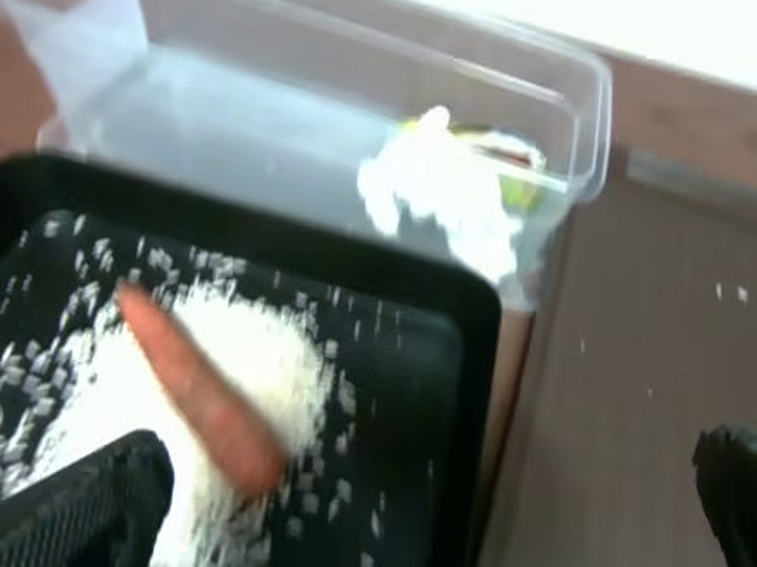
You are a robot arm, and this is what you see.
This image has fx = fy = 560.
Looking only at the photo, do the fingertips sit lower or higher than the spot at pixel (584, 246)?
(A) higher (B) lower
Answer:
(B) lower
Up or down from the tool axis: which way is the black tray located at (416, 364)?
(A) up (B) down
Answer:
(B) down
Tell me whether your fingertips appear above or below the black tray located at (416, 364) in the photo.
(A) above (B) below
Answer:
(B) below
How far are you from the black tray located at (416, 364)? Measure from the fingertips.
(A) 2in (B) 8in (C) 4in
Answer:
(B) 8in
